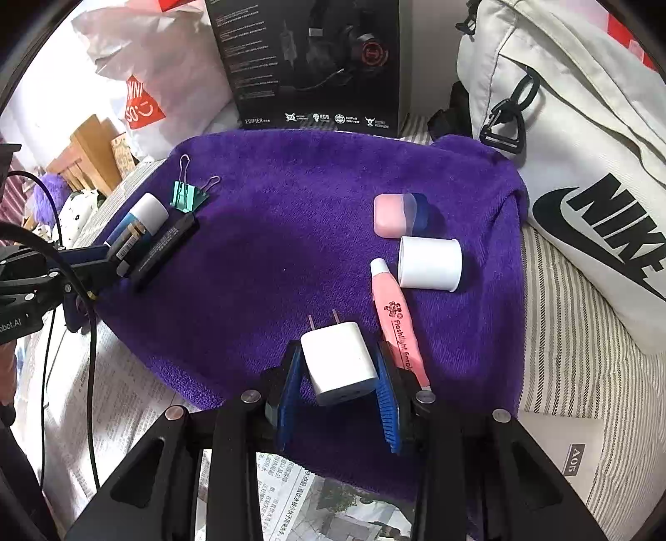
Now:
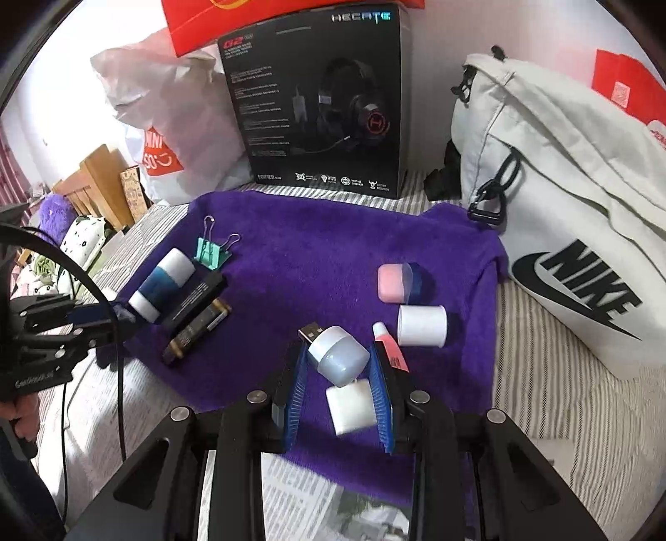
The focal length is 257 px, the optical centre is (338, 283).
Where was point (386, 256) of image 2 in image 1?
[385, 187]
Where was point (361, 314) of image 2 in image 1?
[353, 252]
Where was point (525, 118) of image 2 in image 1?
[540, 43]
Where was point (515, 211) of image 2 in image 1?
[535, 139]
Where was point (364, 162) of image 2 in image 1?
[360, 100]
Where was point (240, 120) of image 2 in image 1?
[226, 64]
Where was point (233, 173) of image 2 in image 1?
[219, 120]
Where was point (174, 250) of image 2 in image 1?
[146, 195]
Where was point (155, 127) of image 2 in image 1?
[135, 75]
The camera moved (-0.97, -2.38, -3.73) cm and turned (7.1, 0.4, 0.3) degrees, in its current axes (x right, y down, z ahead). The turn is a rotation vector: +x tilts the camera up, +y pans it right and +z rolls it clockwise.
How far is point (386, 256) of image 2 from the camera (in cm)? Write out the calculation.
In image 1: (385, 187)
Lens distortion: too large to triangulate
Estimated depth: about 22.9 cm
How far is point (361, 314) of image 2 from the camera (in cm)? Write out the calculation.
In image 1: (353, 252)
Lens distortion: small
With the camera's turn undone = (353, 252) rotated by (-7.1, -0.4, -0.3) degrees = (351, 284)
Disparity in y = 284 - 314 = -30 px
Pixels from centre = 284 - 283 = 1 px
Depth = (focal length * move down - pixels from centre * move ahead) / disparity = (257 * (-2.38) - 1 * (-3.73)) / (-30) = (-611.66 - (-3.73)) / (-30) = -607.93 / (-30) = 20.3 cm
